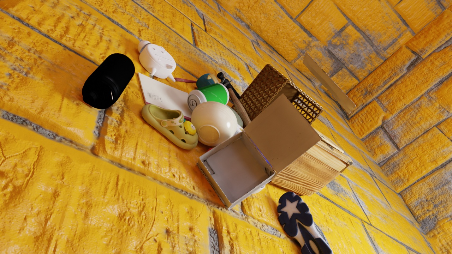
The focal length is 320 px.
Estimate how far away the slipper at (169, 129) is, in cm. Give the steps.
Edge pixels: (145, 104), (196, 145)
Real span across the line of sight ≈ 18.9 cm
Span in pixels = √((196 − 145)² + (145 − 104)²) = 65 px
Depth = focal length × real span ÷ span in pixels = 320 × 18.9 ÷ 65 = 93.0 cm
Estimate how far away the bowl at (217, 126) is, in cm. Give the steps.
Edge pixels: (190, 121), (237, 121)
Real span across the line of sight ≈ 14.5 cm
Span in pixels = 237 − 190 = 47 px
Depth = focal length × real span ÷ span in pixels = 320 × 14.5 ÷ 47 = 98.7 cm
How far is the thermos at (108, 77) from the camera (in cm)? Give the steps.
Edge pixels: (124, 54), (91, 106)
Real span across the line of sight ≈ 15.8 cm
Span in pixels = √((124 − 91)² + (106 − 54)²) = 62 px
Depth = focal length × real span ÷ span in pixels = 320 × 15.8 ÷ 62 = 81.5 cm
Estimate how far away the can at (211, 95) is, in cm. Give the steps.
Edge pixels: (187, 100), (229, 92)
Real span across the line of sight ≈ 14.8 cm
Span in pixels = √((229 − 187)² + (100 − 92)²) = 43 px
Depth = focal length × real span ÷ span in pixels = 320 × 14.8 ÷ 43 = 110.1 cm
